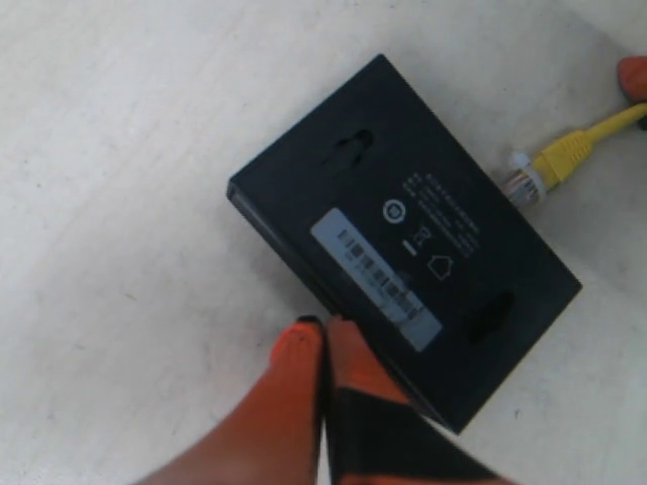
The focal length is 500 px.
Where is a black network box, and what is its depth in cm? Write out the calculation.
Position in the image: (369, 199)
Edges: (301, 121), (513, 367)
Size in pixels = √((513 − 301)² + (367 − 121)²) = 325 px
True size ≈ 8.2 cm
Depth = focal length × true size / size in pixels = 500 × 8.2 / 325 = 12.6 cm
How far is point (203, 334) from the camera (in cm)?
14.0
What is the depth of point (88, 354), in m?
0.133
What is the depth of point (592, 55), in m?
0.185
